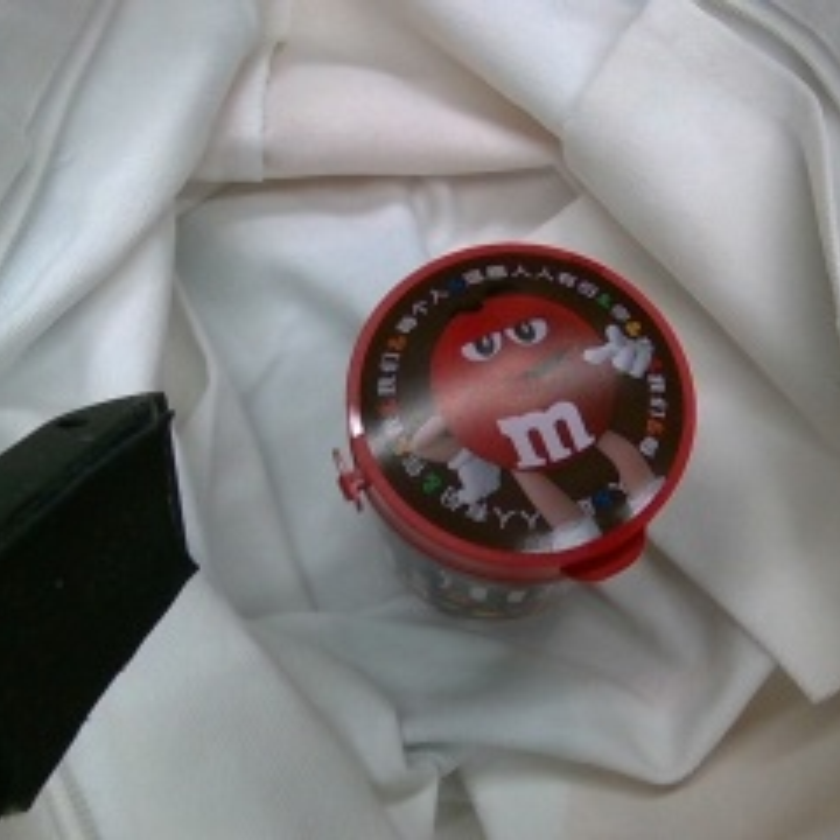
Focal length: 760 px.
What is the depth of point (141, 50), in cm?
19.0
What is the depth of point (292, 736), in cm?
14.2
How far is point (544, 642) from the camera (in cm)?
19.7
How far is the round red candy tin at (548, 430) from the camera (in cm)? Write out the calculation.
Real size ≈ 6.1 cm
Edge pixels: (351, 430), (691, 430)
Size in pixels = 691 − 351 = 340 px
Distance from the camera = focal length × real size / size in pixels = 760 × 6.1 / 340 = 13.6 cm
